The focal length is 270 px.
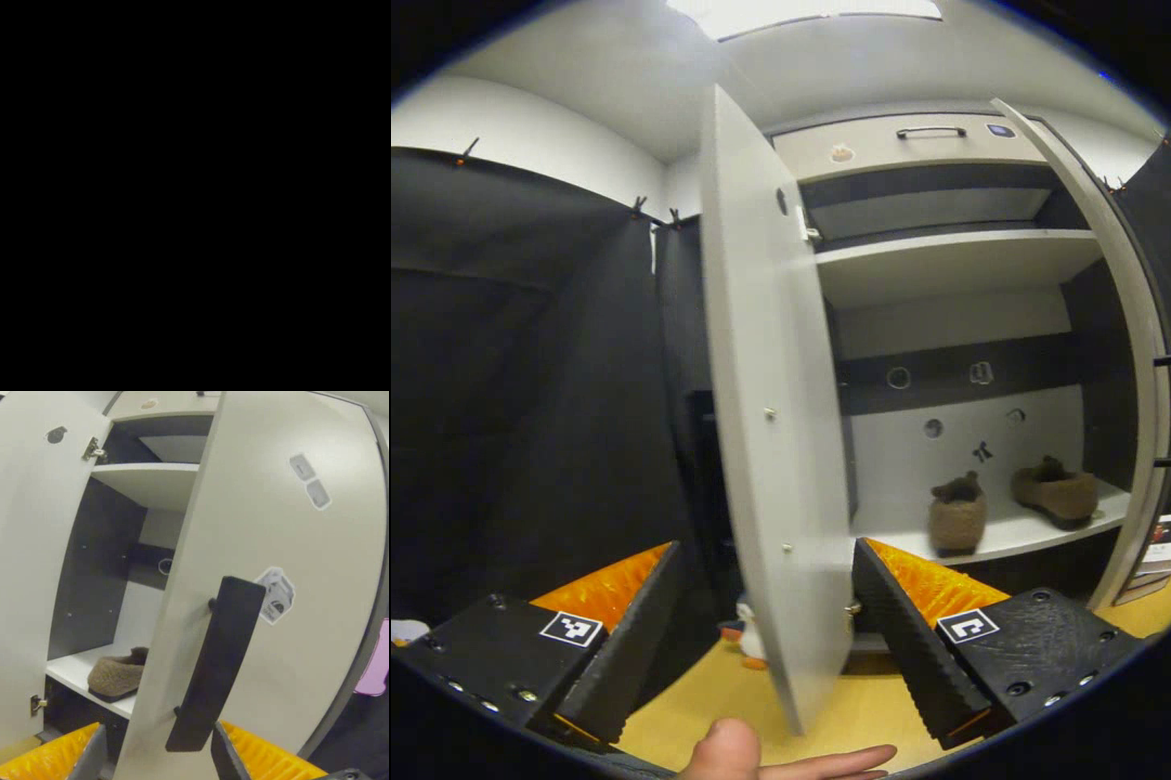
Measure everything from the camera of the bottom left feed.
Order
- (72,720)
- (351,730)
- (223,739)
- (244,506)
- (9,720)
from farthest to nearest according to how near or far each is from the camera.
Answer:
1. (351,730)
2. (72,720)
3. (9,720)
4. (244,506)
5. (223,739)

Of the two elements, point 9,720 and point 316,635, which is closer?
point 316,635

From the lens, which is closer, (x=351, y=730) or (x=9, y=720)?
(x=9, y=720)

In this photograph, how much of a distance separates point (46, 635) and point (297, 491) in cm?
48.2

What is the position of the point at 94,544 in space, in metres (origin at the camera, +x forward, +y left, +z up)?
(0.531, 0.214, 0.107)

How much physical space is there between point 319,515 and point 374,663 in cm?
73.0

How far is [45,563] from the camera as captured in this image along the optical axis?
1.310ft

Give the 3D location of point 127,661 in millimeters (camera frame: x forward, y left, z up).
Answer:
(468, 127, -164)

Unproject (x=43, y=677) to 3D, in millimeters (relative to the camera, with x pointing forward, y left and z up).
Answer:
(423, 301, -200)

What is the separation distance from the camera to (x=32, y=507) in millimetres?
344

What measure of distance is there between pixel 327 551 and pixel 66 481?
430mm

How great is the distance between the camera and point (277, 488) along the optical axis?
0.781ft

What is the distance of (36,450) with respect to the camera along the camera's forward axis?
12.22 inches

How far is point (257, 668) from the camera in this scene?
0.786 feet

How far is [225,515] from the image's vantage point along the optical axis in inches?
9.13

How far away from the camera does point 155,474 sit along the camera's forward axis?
439 millimetres

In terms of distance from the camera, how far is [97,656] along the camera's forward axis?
56.4 cm

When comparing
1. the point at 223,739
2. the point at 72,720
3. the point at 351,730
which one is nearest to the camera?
the point at 223,739

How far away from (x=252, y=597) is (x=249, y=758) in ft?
0.375

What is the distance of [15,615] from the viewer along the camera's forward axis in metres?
0.351

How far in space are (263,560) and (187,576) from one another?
0.074 m

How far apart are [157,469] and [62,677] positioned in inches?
18.57

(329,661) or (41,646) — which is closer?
(329,661)
